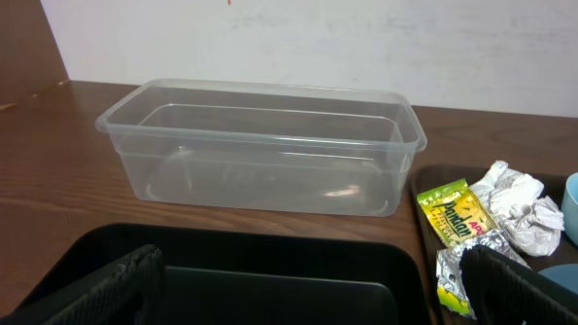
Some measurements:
[request] To get the tool pointing straight at the dark tray at x=247, y=277, which way do I go and by how much? In mm, please.
[reply] 57 millimeters to the left; 146 millimeters down.
[request] How much more forward travel do the fingers need to be level with the dark tray at x=247, y=277? In mm, please.
[reply] 125 millimeters.
